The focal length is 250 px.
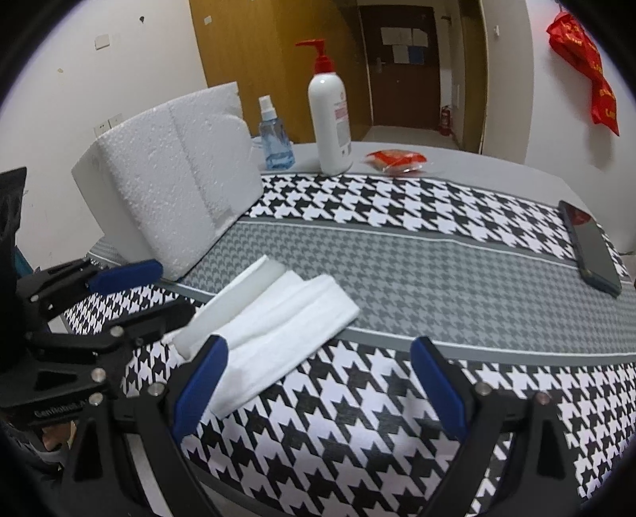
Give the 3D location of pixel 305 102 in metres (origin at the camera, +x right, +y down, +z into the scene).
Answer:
(-0.086, -1.067, 1.285)

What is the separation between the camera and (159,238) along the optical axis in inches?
7.16

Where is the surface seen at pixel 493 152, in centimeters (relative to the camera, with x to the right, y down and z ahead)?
(122.0, -82.0, 121.9)

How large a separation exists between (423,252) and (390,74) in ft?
12.321

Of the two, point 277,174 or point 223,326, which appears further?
point 277,174

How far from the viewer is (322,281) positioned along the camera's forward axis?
0.583 ft

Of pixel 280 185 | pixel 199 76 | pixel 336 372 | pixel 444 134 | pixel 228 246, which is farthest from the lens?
pixel 444 134

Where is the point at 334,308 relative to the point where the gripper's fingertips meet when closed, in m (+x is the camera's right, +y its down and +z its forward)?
(0.010, -0.011, 0.034)

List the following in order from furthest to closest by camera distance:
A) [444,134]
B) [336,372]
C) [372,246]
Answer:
[444,134] > [372,246] > [336,372]

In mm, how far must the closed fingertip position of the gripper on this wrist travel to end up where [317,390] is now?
35

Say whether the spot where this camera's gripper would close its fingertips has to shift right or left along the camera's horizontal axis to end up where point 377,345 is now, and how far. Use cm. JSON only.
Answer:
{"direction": "right", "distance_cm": 3.7}

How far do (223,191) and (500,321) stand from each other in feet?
0.941

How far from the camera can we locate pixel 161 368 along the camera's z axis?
152mm

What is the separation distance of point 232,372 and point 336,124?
0.297 metres

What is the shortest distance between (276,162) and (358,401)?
0.364 metres

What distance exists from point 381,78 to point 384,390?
12.747ft

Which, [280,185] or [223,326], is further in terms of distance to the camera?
[280,185]

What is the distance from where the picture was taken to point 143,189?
0.154 metres

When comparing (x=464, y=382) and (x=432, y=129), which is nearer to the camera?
(x=464, y=382)

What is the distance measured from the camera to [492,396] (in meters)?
0.059

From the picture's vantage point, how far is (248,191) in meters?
0.282

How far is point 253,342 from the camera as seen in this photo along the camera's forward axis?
15.4cm

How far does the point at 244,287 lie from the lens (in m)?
0.185

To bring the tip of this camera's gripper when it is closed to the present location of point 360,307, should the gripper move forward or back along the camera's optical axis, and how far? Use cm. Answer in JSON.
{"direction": "forward", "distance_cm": 4.1}

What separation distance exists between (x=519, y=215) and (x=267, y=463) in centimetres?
34.3

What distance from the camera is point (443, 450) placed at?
92mm

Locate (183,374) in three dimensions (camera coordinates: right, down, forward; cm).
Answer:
(-5.2, 4.0, 7.8)
